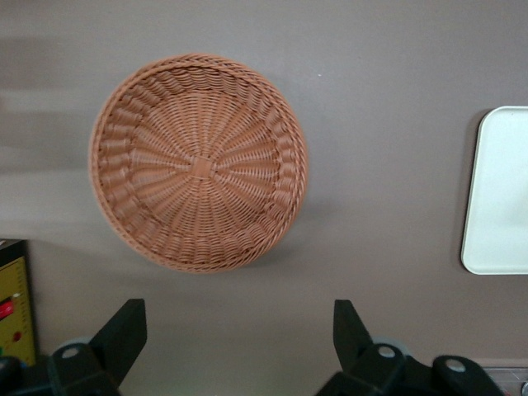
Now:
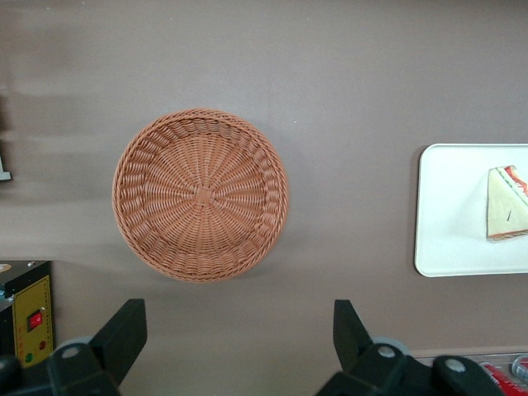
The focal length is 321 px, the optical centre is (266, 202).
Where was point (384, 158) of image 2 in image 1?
[432, 125]
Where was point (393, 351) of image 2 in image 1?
on the gripper
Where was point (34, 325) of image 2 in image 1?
[5, 314]
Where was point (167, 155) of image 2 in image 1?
[157, 116]
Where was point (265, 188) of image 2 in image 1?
[278, 159]
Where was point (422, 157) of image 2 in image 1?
[483, 124]
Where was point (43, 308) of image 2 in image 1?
[16, 295]
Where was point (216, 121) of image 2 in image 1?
[217, 71]
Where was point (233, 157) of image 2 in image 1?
[239, 120]
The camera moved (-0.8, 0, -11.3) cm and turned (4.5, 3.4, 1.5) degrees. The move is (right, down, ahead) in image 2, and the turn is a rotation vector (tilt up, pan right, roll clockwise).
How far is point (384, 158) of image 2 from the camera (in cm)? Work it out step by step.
In image 1: (432, 125)
Lens distortion: small
With the camera's turn undone = (432, 125) rotated by (-4.5, -3.4, -1.5) degrees = (405, 149)
Shift in x = 405 − 384 = 21 px
Pixels from centre = 405 − 266 = 139 px
Depth = (focal length × move right − pixels from centre × move ahead) ÷ shift = (321 × (-0.8) − 139 × (-11.3)) ÷ 21 = (-256.8 − (-1570.7)) ÷ 21 = 1313.9 ÷ 21 = 62.6 cm
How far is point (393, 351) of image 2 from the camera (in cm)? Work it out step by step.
In image 1: it moves with the camera, so can't triangulate
Depth by eye ≈ 10.3 cm
